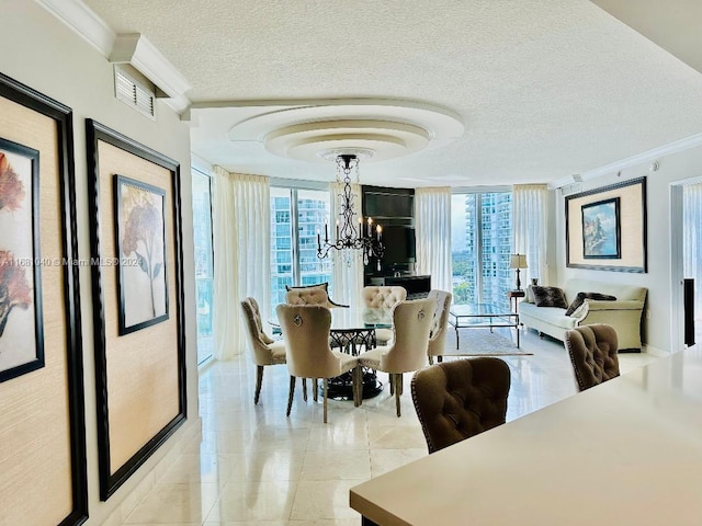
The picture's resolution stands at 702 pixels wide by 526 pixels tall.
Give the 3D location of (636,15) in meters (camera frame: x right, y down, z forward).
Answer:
(1.16, -1.00, 1.88)

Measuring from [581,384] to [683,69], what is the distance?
2.33 m

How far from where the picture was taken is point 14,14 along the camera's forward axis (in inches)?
70.1

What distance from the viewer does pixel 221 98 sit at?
3.42m

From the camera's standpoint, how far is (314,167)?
6.36 metres

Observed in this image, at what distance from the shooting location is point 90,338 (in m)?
2.25

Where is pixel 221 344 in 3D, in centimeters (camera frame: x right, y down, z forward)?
(-178, 112, 638)

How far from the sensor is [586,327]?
2396 millimetres

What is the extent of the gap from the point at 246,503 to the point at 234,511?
0.10m

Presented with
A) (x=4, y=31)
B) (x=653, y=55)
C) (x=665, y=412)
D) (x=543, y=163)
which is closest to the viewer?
(x=665, y=412)

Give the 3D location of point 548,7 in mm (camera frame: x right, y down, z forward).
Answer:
(947, -1225, 2223)

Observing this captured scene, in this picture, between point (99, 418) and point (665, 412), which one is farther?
point (99, 418)

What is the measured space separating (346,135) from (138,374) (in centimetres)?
263

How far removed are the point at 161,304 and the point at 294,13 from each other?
1.92 meters

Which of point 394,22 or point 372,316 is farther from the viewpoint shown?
point 372,316

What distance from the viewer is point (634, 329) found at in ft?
20.1

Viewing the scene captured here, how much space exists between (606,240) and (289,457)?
6.07 m

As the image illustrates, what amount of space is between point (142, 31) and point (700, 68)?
287 cm

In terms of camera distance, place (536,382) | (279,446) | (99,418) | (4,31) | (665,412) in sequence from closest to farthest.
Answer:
(665,412), (4,31), (99,418), (279,446), (536,382)

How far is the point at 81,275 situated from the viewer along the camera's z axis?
2189 mm

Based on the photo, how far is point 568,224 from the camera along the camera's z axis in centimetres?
820

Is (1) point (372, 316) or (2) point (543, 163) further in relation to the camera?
(2) point (543, 163)

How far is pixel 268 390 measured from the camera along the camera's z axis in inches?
194
